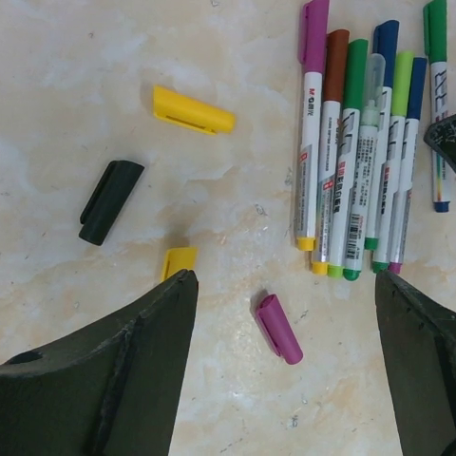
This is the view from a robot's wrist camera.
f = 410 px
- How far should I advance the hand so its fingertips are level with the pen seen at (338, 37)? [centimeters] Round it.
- 15 cm
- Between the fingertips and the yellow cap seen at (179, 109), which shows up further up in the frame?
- the yellow cap seen at (179, 109)
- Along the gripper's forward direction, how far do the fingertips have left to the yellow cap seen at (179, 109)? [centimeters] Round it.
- 9 cm
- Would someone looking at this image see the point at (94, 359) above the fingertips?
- nope
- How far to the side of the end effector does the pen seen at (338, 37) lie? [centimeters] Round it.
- 3 cm right
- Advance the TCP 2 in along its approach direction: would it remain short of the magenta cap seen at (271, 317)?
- nope
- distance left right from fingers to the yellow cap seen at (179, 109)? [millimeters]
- 51 mm left
